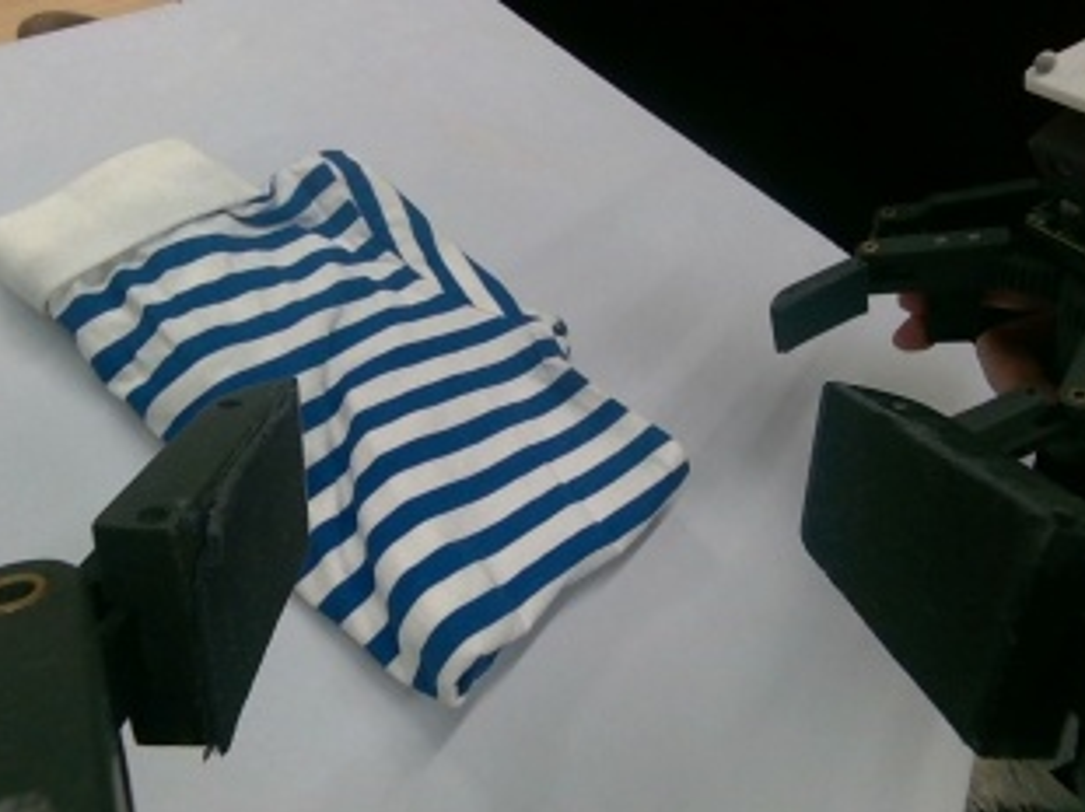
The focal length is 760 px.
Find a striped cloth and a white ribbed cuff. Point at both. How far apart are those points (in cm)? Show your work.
Striped cloth: at (491, 481), depth ≈ 26.3 cm
White ribbed cuff: at (155, 183), depth ≈ 26.7 cm
Offset in the image plane ≈ 15.8 cm
Depth offset = 26.7 - 26.3 = 0.4 cm
Total distance = √(offset in the image plane² + depth offset²) = √(15.8² + 0.4²) = 15.8 cm
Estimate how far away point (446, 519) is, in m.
0.24
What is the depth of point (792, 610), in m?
0.30
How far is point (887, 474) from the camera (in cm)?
8.5
